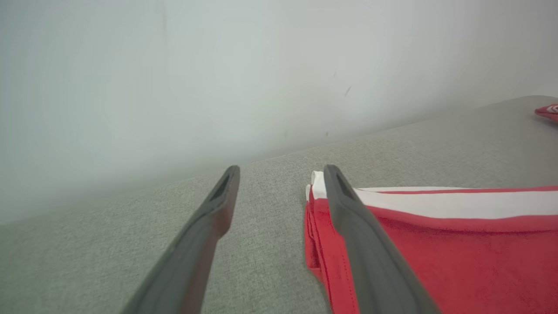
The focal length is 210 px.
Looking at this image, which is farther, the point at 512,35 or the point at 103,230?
the point at 512,35

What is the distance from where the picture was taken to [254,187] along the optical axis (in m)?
0.243

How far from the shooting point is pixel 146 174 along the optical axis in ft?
1.217

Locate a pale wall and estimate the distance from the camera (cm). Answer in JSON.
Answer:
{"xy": [217, 78], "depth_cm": 30.9}

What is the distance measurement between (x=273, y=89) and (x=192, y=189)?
20.5 cm

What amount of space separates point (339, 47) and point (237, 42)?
0.532ft

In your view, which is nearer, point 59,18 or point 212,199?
point 212,199

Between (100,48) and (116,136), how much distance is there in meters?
0.124

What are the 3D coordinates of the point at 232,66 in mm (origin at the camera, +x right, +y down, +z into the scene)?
(-69, -145, 304)

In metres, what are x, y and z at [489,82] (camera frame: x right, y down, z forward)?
(0.520, -0.209, 0.504)

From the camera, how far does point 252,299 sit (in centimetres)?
15.3

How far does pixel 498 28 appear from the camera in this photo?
1.342 feet

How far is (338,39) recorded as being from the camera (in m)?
0.327

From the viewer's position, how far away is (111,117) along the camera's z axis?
295mm

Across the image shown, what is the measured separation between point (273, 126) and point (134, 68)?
0.734 ft

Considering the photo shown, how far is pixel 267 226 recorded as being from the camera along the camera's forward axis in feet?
0.660

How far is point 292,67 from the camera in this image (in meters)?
0.333

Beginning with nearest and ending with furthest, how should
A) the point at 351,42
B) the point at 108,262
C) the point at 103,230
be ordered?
the point at 108,262 < the point at 103,230 < the point at 351,42
